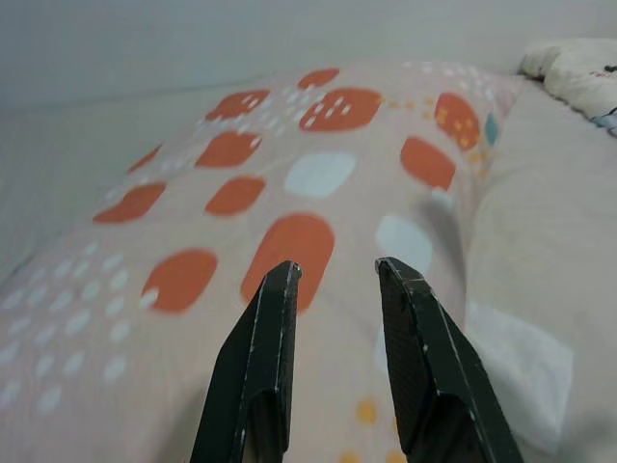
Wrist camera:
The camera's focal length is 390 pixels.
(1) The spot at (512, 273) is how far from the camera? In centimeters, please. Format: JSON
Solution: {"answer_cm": 39.7}
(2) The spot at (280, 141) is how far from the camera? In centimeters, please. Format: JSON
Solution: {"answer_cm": 34.1}
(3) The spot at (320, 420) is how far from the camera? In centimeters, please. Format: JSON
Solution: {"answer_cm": 19.3}
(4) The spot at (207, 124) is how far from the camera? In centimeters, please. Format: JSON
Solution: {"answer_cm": 39.7}
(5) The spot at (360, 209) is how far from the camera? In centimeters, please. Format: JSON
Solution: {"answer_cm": 27.4}
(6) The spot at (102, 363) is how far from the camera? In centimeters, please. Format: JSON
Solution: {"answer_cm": 21.2}
